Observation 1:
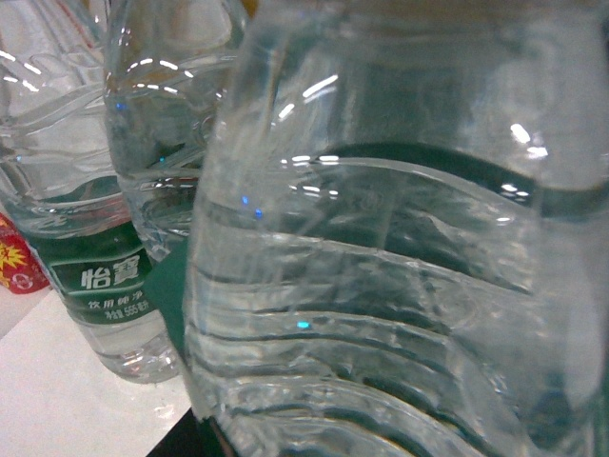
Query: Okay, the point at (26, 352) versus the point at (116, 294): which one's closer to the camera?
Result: The point at (116, 294).
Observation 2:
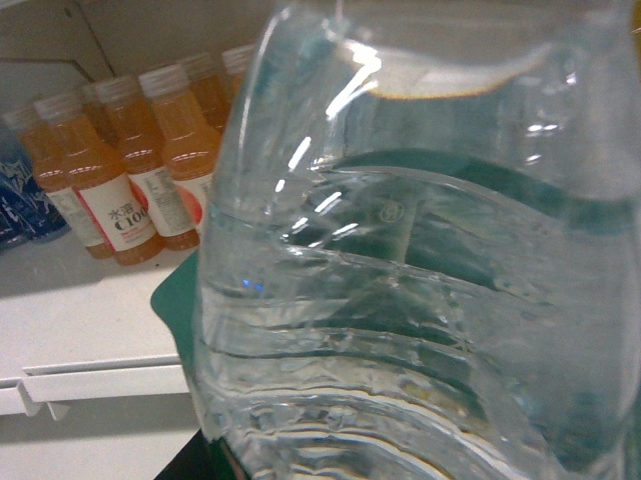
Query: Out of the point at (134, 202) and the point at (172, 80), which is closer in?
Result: The point at (172, 80).
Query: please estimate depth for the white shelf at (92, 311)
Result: Around 42.0 centimetres.
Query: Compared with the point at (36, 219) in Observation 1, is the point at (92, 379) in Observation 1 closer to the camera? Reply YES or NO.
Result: NO.
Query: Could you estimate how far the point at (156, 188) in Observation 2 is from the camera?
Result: Around 43.6 centimetres.
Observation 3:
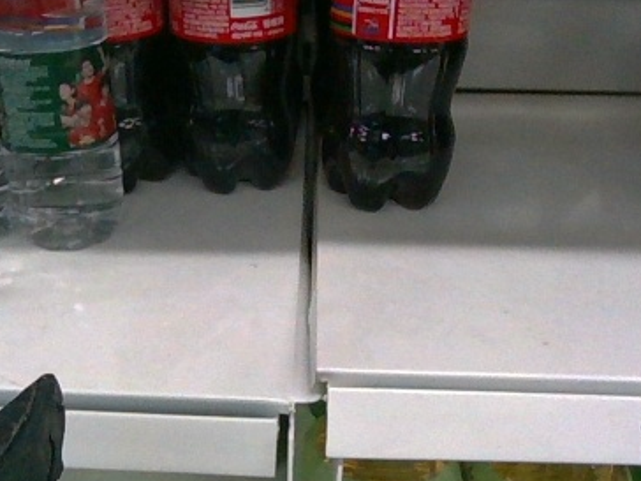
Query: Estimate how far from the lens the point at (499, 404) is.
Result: Around 30.2 centimetres.
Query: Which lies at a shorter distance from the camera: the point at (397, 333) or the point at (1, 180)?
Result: The point at (397, 333).
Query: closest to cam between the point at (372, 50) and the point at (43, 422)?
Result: The point at (43, 422).
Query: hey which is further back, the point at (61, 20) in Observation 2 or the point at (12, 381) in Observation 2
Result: The point at (61, 20) in Observation 2.
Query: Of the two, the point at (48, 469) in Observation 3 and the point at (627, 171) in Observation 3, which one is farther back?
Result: The point at (627, 171) in Observation 3.
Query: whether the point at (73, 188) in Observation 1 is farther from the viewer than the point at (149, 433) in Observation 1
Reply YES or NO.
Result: NO.
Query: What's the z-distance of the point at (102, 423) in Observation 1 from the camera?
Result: Around 20.7 centimetres.
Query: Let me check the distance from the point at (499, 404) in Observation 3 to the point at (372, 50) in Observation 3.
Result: Around 19.6 centimetres.
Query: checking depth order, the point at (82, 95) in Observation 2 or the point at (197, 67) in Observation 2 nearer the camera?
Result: The point at (197, 67) in Observation 2.
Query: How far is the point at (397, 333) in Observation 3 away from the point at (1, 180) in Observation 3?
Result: Around 23.8 centimetres.
